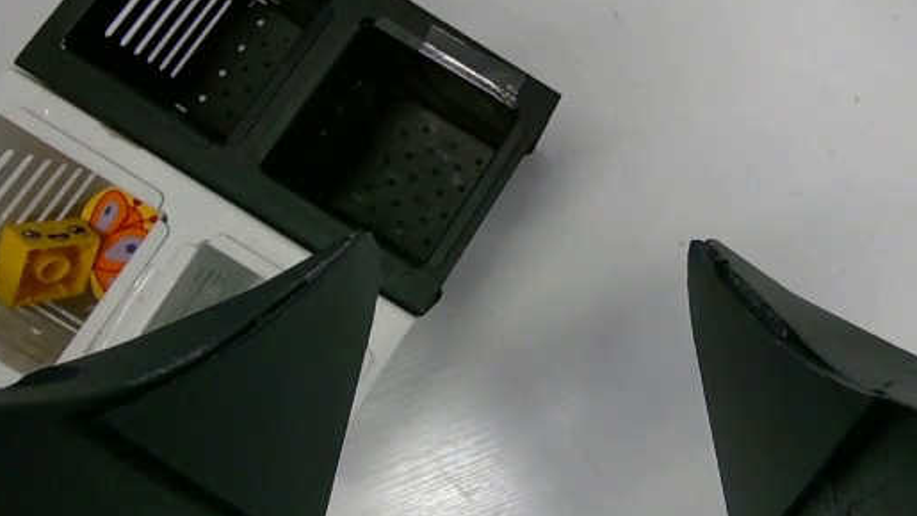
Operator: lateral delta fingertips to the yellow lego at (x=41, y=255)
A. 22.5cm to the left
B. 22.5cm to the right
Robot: A
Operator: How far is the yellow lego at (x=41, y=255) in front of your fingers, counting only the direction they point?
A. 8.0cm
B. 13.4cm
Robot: A
